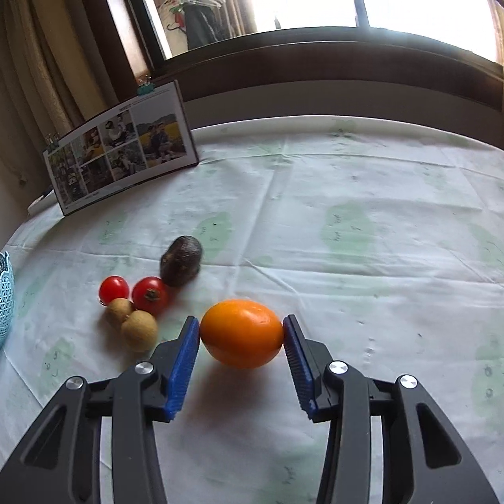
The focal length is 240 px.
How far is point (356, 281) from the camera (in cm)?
15.1
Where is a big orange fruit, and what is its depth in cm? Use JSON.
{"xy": [242, 333], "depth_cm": 10.6}
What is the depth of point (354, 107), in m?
0.493
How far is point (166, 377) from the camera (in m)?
0.072
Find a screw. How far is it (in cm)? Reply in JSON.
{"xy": [408, 381], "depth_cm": 6.1}
